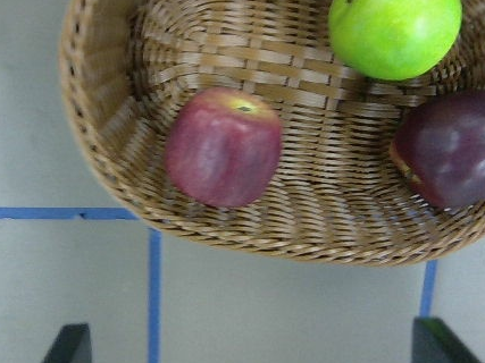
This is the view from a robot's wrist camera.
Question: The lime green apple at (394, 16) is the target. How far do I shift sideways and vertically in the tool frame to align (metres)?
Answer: right by 0.104 metres / up by 0.117 metres

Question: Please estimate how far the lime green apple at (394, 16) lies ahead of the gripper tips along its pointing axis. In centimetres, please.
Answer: approximately 18.5 centimetres

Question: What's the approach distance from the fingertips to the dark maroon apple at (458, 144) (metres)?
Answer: approximately 0.206 metres

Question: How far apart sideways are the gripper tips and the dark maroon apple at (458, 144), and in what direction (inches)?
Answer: right by 6.2 inches

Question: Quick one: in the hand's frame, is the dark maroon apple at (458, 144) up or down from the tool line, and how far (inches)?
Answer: up by 1.3 inches

